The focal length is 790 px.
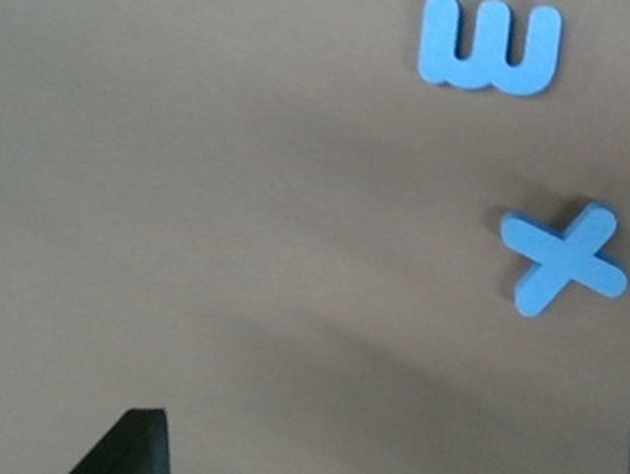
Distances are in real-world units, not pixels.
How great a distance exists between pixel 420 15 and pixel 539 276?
0.08 m

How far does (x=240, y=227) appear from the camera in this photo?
0.793ft

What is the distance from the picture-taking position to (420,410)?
0.24 meters

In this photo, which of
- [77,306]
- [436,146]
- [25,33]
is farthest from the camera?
[77,306]

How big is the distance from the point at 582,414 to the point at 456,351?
42 millimetres

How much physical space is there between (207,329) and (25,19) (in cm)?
10.6

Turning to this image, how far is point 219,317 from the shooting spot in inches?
9.89

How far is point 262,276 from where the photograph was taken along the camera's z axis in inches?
9.60

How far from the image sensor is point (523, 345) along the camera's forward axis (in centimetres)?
22.8

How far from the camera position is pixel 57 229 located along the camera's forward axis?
0.26 m

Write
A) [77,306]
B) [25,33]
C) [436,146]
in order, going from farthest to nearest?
[77,306]
[25,33]
[436,146]

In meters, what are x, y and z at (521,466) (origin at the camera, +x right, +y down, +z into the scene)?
(0.063, 0.070, 0.239)

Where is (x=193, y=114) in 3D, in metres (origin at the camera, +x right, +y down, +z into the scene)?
(-0.035, -0.036, 0.236)

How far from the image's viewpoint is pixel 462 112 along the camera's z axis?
0.21 meters

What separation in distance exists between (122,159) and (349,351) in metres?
0.09

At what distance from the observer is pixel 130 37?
0.23 m

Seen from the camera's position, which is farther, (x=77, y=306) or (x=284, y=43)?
(x=77, y=306)

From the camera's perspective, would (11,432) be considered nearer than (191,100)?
No

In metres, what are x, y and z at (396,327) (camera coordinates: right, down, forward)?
(0.025, 0.027, 0.237)

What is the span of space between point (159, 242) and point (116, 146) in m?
0.03

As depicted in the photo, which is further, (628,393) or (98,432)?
(98,432)

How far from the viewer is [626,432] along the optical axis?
0.745ft

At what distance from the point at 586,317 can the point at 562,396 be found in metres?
0.03
